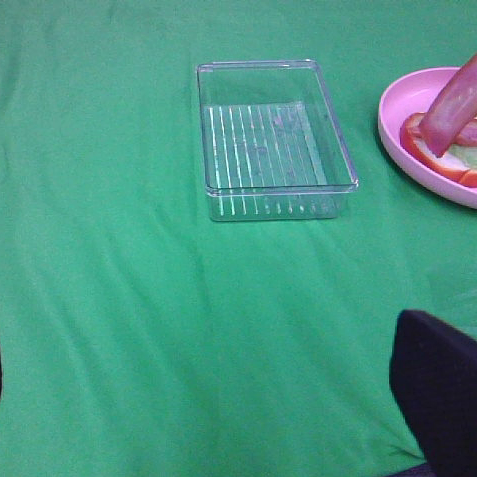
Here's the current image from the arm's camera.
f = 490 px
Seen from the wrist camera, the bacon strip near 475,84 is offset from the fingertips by 25.2 centimetres right.
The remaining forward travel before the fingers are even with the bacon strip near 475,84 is 34.7 centimetres.
